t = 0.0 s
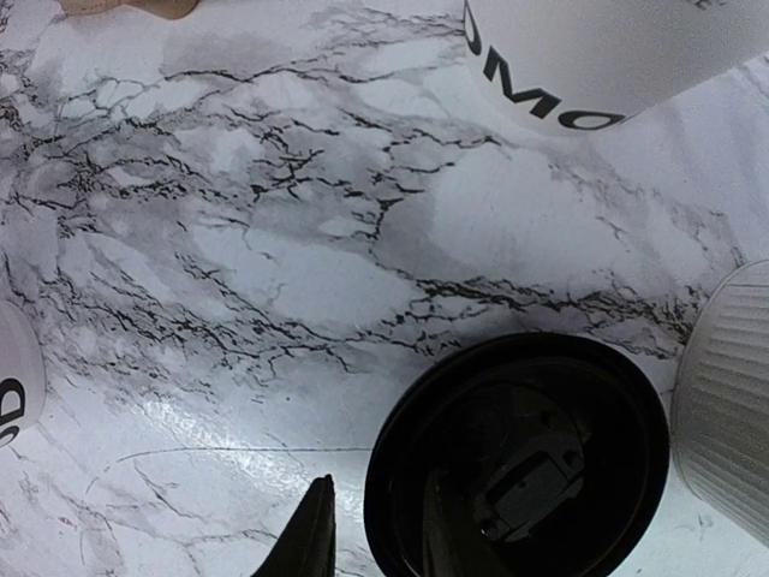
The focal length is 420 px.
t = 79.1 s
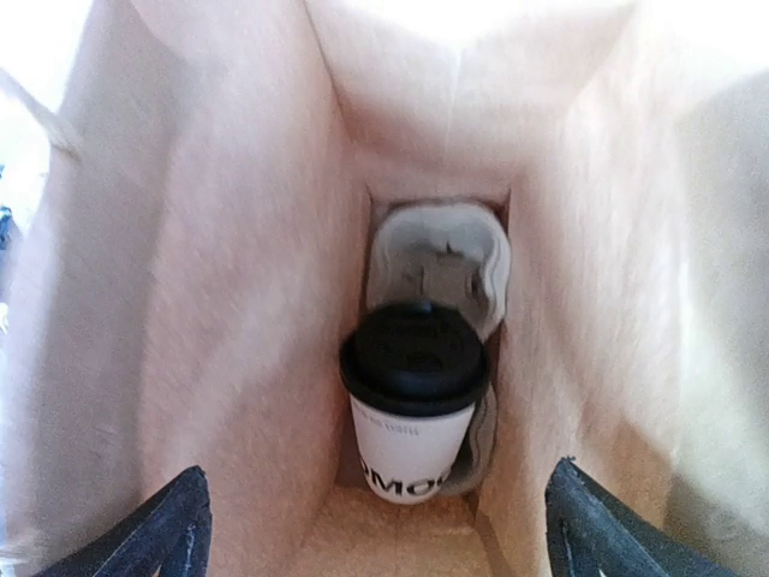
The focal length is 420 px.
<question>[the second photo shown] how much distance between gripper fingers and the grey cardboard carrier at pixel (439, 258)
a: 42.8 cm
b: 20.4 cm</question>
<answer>b</answer>
